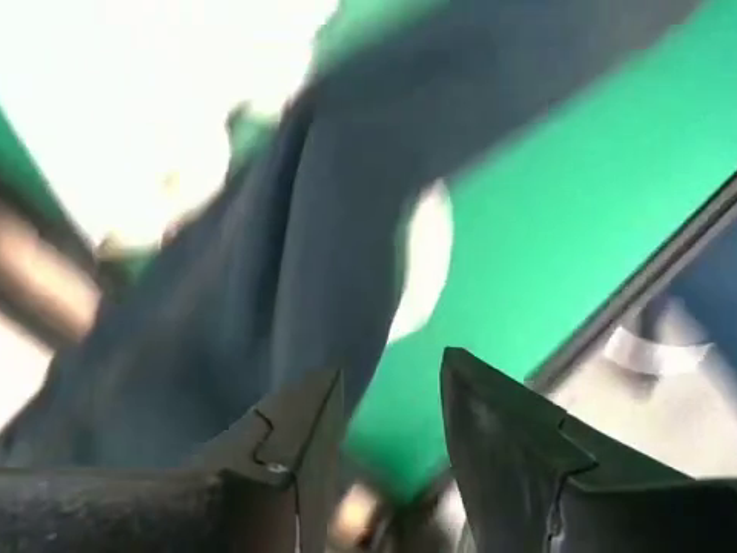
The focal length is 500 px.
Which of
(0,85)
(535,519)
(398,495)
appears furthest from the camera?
(398,495)

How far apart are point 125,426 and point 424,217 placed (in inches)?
8.80

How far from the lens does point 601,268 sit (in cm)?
33.8

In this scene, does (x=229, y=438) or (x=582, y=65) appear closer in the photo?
(x=229, y=438)

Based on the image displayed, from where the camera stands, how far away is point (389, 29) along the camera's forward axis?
0.279 m

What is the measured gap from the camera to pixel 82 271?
29.4 centimetres

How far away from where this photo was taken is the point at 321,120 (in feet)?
0.884

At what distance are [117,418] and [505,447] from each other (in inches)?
11.28

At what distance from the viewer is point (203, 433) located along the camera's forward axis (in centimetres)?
28.8

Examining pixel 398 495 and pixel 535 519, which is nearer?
pixel 535 519

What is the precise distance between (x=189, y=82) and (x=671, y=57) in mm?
288

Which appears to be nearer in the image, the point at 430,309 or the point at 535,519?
the point at 535,519

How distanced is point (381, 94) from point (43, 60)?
191 mm

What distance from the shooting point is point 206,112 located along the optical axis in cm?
28.3

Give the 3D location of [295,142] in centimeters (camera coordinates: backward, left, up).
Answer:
(-26.9, 4.0, 7.3)

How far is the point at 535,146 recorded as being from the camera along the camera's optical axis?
31.5 cm

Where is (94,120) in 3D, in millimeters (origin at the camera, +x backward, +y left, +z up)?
(-276, 159, 90)

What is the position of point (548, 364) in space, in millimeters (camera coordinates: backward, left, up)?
(-350, -123, -61)

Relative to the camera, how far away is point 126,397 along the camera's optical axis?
0.953ft

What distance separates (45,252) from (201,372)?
12.1 centimetres

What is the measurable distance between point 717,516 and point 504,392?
0.143ft

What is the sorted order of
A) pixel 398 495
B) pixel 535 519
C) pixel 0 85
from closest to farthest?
1. pixel 535 519
2. pixel 0 85
3. pixel 398 495

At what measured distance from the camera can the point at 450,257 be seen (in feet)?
1.061
